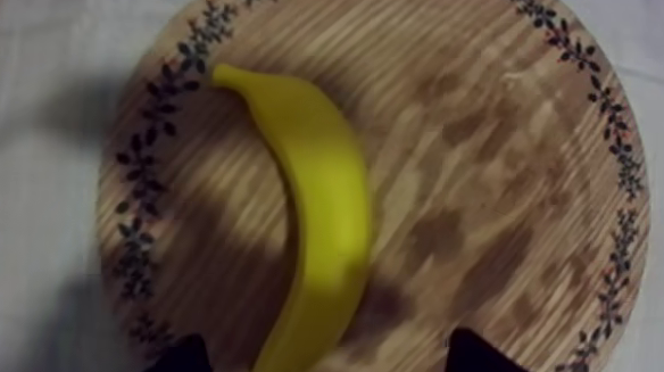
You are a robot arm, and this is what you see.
Prompt: Quick check: how far is the point at [360, 7] from the point at [506, 40]? (in mm) Reply in plain English.
Response: The point at [360, 7] and the point at [506, 40] are 87 millimetres apart.

Prompt: Quick check: how far is the point at [290, 34] from the point at [265, 114]? (in mm) Reply in plain English.
Response: The point at [290, 34] and the point at [265, 114] are 50 millimetres apart.

Prompt: Quick check: how far is the point at [661, 370] from the point at [395, 125]? (in mm) Reply in plain English.
Response: The point at [661, 370] and the point at [395, 125] are 301 millimetres apart.

Prompt: does the point at [506, 40] sit further than 400 millimetres away from the lens
Return a boolean.
Response: False

Prompt: What distance is the point at [290, 34] from the camera at? (in mm) Reply in plain English.
Response: The distance between the lens and the point at [290, 34] is 226 millimetres.

